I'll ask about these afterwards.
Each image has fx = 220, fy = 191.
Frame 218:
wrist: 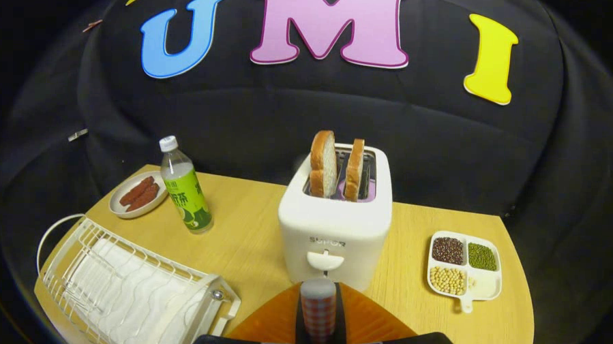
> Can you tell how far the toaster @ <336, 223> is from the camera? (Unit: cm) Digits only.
20.2
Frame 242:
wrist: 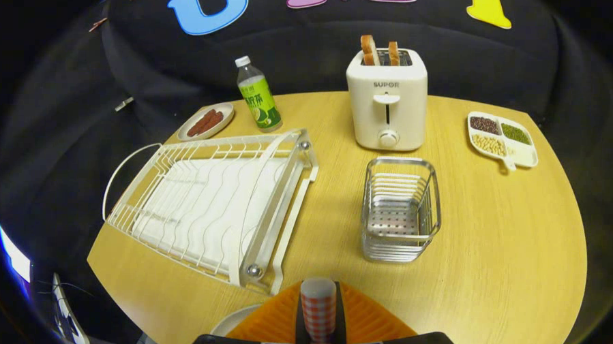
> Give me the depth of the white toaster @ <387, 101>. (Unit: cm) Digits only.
27.4
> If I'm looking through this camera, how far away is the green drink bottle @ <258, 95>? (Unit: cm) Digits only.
43.5
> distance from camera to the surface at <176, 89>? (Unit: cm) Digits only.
81.5
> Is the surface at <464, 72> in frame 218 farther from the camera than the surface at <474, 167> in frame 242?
Yes.
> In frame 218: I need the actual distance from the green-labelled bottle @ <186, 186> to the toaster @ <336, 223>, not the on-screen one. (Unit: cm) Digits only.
26.5
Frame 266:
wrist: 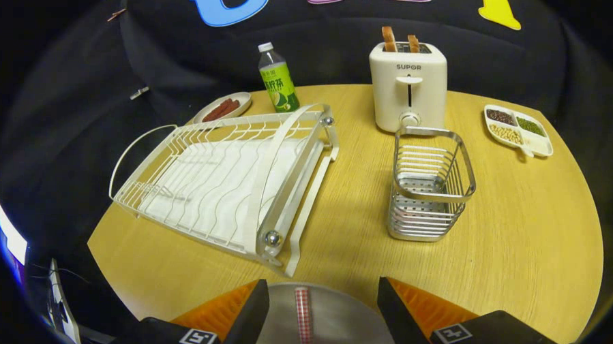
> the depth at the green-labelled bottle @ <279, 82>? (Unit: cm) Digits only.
43.7
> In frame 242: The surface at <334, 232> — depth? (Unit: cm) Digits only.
28.2
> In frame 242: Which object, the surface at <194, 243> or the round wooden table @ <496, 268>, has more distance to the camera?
surface at <194, 243>
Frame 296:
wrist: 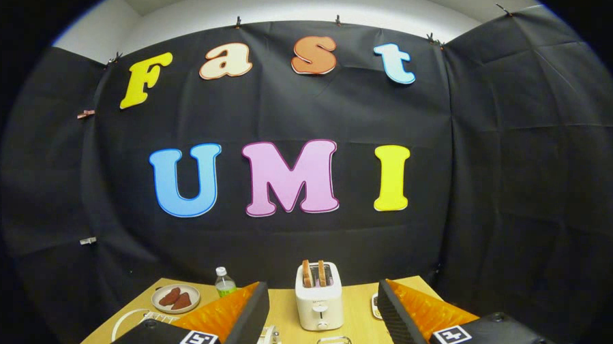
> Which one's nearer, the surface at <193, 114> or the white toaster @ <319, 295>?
white toaster @ <319, 295>
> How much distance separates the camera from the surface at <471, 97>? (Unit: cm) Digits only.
79.2
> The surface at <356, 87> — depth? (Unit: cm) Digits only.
86.7
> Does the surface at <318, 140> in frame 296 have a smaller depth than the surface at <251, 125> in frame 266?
No.
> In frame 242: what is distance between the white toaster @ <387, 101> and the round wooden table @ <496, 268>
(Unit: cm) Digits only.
29.1
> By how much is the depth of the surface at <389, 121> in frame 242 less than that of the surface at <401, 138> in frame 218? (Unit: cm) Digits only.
18.0
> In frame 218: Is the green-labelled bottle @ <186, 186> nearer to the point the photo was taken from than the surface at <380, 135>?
Yes.
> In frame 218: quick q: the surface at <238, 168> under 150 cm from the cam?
Yes.
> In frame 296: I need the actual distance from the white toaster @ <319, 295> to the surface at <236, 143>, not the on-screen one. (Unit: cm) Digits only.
64.9
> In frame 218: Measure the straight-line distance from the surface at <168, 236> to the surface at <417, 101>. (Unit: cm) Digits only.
62.9
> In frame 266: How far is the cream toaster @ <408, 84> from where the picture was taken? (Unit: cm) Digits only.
26.5
